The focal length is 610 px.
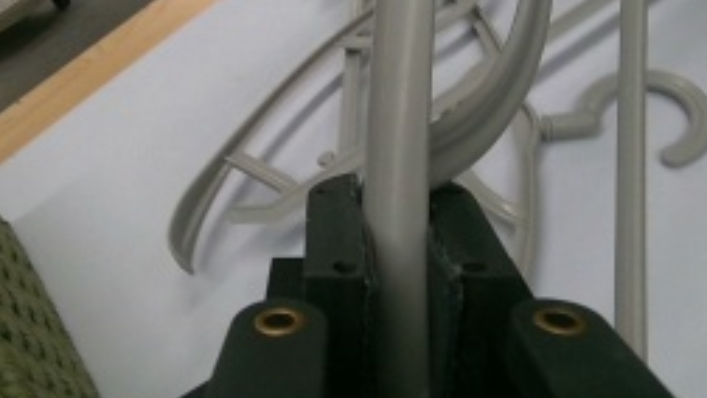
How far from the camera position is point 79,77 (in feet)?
1.644

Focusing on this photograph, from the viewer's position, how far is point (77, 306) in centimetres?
33.5

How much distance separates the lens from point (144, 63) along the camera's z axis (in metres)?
0.454

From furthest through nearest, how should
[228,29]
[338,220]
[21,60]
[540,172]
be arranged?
[21,60]
[228,29]
[540,172]
[338,220]

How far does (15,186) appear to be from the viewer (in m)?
0.407

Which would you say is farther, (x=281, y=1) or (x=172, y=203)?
(x=281, y=1)

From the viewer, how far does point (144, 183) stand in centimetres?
38.0

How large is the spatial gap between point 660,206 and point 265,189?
204 millimetres

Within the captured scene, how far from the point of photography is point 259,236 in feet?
1.093

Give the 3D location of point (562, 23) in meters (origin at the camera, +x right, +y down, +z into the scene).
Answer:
(0.116, -0.098, 0.343)

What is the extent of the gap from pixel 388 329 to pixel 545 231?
0.726ft

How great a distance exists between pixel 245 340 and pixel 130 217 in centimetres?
32.0

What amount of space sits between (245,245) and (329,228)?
9.71 inches

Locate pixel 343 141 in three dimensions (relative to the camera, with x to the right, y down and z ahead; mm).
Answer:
(-6, -33, 349)

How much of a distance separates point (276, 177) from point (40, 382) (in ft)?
0.480

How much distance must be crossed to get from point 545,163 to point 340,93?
135mm

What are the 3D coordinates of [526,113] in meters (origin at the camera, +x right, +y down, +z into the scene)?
(0.092, -0.046, 0.331)

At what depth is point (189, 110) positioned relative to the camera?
410mm

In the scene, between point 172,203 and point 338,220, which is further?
point 172,203

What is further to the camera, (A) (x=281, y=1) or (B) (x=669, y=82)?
(A) (x=281, y=1)

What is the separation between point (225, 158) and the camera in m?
0.339

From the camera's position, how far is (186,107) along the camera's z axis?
412 millimetres

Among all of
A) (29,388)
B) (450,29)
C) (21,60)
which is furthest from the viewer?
(21,60)
